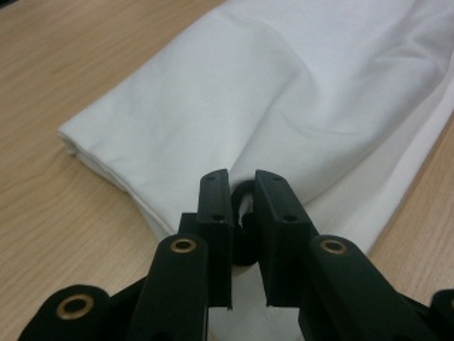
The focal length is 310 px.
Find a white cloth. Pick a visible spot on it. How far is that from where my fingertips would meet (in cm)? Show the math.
Where the fingertips would meet: at (236, 191), depth ≈ 11.4 cm
White cloth: at (301, 88), depth ≈ 18.0 cm
Forward = object depth - fingertip depth = 18.0 - 11.4 = 6.6 cm
Right of the fingertips ≈ 4.4 cm
Down from the fingertips ≈ -5.6 cm
Total distance = √(forward² + right² + down²) = √(6.6² + 4.4² + (-5.6)²) = 9.7 cm
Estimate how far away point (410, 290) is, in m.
0.115
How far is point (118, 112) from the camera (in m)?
0.208
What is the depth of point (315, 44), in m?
0.215
